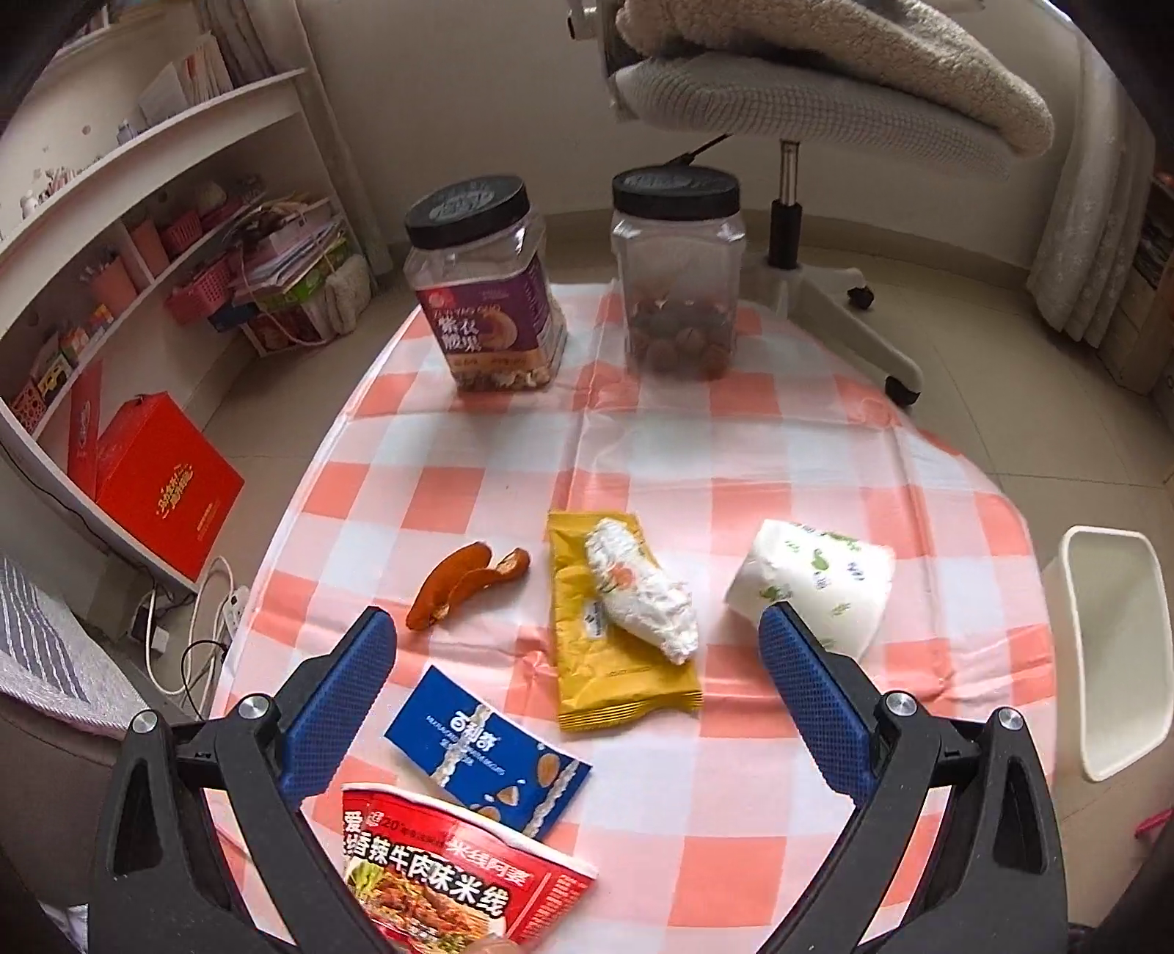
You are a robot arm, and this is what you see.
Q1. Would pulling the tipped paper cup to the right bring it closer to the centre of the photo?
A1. No

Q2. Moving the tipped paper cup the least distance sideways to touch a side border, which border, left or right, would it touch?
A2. Right

